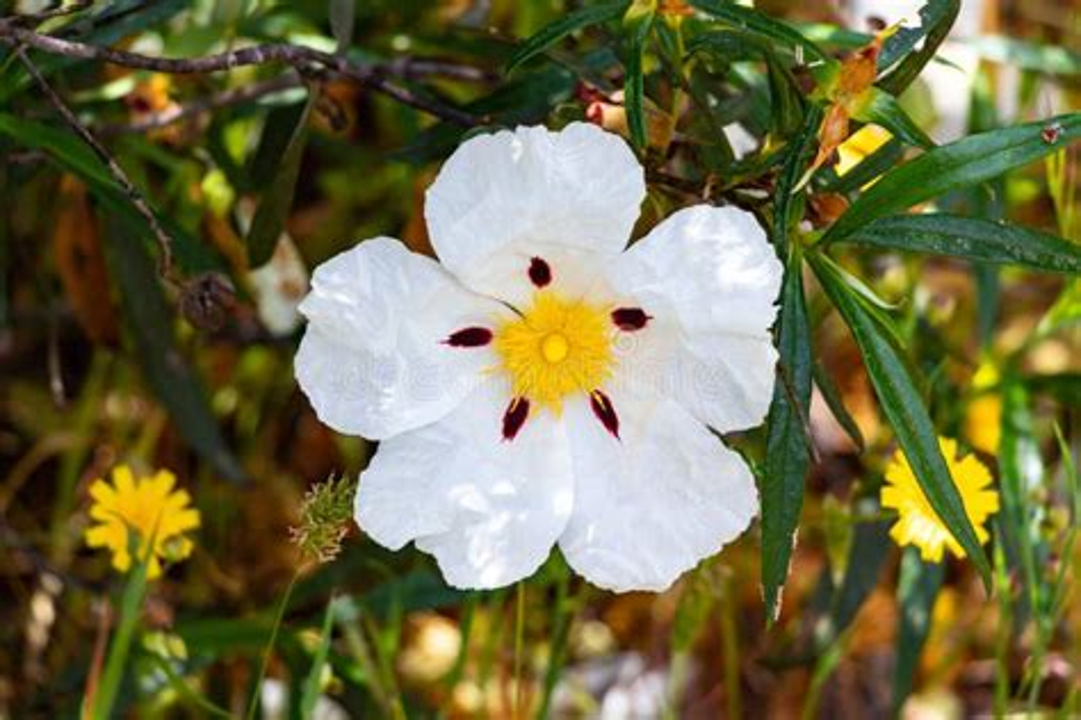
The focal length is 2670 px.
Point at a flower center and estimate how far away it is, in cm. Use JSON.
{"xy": [555, 349], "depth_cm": 45.0}
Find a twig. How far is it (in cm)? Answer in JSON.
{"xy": [110, 167], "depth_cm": 47.5}
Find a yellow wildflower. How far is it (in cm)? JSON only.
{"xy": [922, 511], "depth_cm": 49.7}
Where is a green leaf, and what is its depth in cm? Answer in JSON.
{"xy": [785, 438], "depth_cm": 45.4}
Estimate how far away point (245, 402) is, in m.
0.660
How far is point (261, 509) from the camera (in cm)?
66.6
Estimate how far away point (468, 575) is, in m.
0.442
